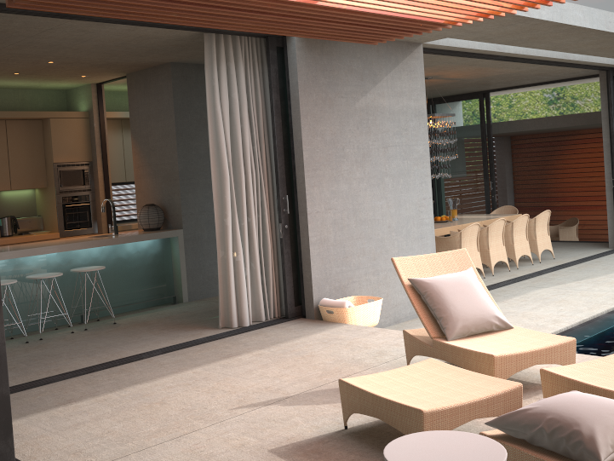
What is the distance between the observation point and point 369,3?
5749 millimetres

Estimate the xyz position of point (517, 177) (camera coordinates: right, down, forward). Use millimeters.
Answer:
(5533, -1401, 20031)

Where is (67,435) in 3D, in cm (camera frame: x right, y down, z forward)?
(-148, 127, 466)

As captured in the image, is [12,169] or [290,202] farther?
[12,169]

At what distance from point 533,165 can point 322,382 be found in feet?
55.2

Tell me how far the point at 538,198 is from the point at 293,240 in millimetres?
13348

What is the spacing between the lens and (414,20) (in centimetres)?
669

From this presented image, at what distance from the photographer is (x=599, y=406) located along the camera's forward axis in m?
3.27

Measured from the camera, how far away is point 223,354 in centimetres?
654

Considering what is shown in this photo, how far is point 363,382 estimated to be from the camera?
4433 millimetres

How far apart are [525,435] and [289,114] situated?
5.02 m

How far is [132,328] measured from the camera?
7829 millimetres

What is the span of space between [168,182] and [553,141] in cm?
1281

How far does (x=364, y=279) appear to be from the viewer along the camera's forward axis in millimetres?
8334

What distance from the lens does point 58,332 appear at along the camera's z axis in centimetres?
786

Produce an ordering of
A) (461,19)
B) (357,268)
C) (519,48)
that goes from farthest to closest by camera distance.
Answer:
(519,48) > (357,268) > (461,19)

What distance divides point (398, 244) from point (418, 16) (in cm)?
301

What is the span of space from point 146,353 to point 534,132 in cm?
1380

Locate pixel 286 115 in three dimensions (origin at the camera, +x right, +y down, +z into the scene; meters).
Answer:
(-0.21, -1.20, 7.78)

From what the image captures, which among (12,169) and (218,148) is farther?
(12,169)

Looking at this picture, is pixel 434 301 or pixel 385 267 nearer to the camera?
pixel 434 301

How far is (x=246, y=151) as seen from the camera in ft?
24.8

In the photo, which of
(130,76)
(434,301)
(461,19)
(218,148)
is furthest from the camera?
(130,76)
